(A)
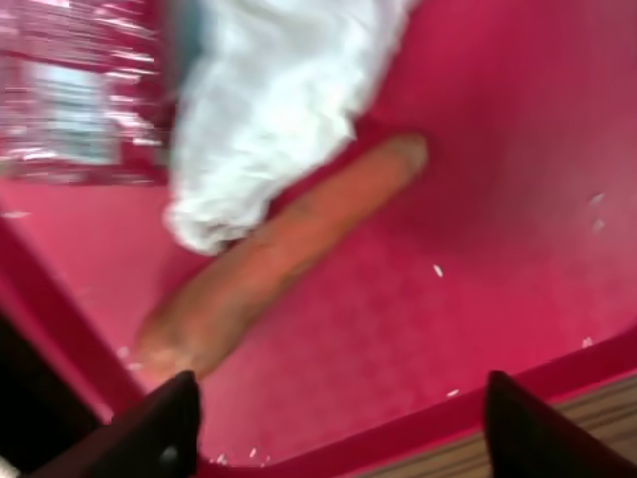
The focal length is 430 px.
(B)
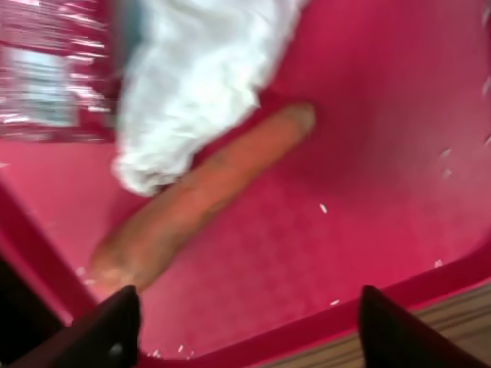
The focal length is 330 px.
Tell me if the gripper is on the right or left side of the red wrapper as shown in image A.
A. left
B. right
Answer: B.
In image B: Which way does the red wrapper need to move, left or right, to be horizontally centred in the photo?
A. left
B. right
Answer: B.
